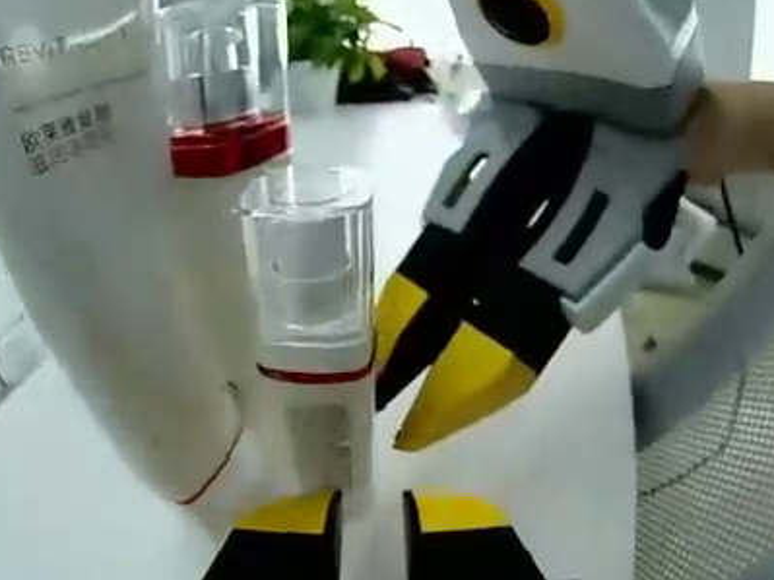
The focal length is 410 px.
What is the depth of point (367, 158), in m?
0.523
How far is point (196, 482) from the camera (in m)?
0.112
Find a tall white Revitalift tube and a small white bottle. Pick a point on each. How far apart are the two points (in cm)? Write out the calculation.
Tall white Revitalift tube: at (82, 224), depth ≈ 6.4 cm
Small white bottle: at (307, 224), depth ≈ 7.2 cm
Difference across the image ≈ 4.3 cm
Depth difference = 7.2 - 6.4 = 0.8 cm
Distance = sqrt(difference across the image^2 + depth difference^2) = sqrt(4.3^2 + 0.8^2) = 4.4 cm
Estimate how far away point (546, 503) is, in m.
0.143
